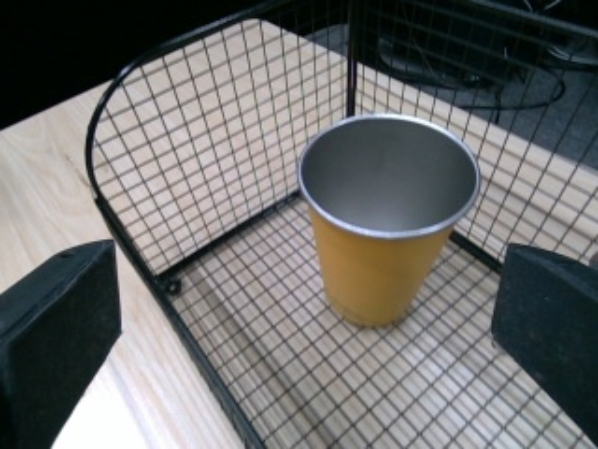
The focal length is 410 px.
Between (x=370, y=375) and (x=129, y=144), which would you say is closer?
(x=370, y=375)

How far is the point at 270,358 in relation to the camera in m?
0.262

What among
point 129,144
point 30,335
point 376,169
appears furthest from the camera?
point 129,144

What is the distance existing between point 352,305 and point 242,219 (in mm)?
134

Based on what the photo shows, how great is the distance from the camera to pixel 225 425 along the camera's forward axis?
0.238m

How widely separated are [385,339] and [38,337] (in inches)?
9.22

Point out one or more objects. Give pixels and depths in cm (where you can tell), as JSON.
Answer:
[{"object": "basket", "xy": [178, 131]}, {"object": "cup", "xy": [382, 253], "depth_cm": 18.5}]

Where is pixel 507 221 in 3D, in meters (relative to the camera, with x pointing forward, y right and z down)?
(0.319, 0.156, -0.002)

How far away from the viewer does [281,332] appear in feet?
0.894

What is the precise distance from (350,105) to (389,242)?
0.179 metres

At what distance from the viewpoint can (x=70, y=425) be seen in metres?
0.240

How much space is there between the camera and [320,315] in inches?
11.00

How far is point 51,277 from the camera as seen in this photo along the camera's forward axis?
0.227 feet

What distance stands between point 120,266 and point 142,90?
0.259 meters

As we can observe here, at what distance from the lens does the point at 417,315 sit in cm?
27.4

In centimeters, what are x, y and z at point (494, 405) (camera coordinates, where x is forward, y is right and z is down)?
(23.8, 11.0, 10.2)

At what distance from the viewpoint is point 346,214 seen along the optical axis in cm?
27.0

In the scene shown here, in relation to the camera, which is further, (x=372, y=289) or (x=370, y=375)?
(x=370, y=375)
